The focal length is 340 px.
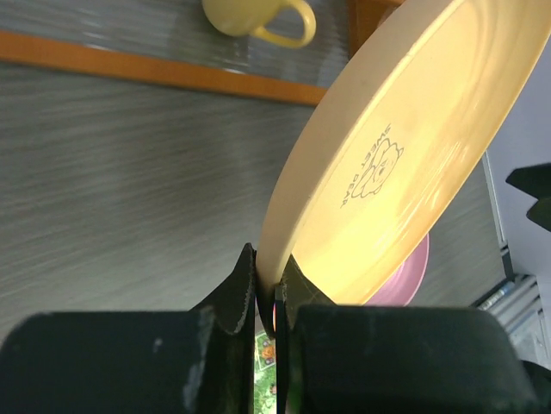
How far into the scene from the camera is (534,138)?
609mm

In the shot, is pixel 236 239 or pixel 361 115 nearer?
pixel 361 115

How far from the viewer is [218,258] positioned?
34.8cm

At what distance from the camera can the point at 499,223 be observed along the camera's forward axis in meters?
0.635

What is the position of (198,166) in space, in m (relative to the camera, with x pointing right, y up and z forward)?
(-0.078, 0.043, 0.341)

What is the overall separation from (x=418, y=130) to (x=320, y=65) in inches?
10.95

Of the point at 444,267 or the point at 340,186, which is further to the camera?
the point at 444,267

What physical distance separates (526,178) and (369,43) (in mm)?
236

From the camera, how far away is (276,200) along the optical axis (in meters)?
0.104

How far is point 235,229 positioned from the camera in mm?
359

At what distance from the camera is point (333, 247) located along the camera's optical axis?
189 mm

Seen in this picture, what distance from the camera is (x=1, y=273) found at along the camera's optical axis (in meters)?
0.259

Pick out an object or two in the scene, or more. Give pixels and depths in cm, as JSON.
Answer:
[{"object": "yellow mug", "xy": [250, 15], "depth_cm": 30.2}]

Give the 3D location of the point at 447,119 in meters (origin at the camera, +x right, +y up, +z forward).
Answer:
(0.099, 0.051, 0.193)

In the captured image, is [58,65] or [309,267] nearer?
[309,267]

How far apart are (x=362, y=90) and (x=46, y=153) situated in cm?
28.6

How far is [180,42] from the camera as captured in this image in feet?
1.092

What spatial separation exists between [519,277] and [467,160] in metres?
0.587
